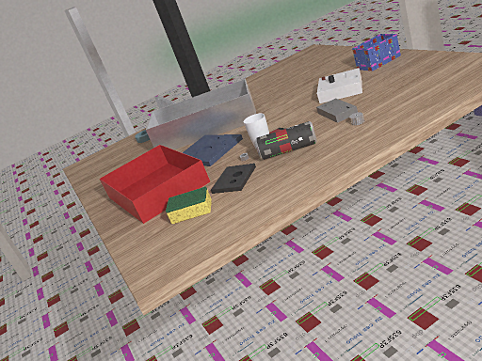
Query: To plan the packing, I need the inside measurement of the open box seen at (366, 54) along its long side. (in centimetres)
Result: 11
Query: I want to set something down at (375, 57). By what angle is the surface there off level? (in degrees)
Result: 89
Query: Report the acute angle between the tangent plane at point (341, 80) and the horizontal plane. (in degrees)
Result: 2
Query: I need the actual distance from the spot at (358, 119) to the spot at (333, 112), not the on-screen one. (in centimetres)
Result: 9
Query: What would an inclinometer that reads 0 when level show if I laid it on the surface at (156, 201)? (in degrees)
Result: 90
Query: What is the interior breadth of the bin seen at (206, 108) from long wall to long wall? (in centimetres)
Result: 15
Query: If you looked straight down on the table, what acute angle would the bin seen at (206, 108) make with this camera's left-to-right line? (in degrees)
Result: 3
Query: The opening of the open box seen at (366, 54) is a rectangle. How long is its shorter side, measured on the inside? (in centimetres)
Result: 6
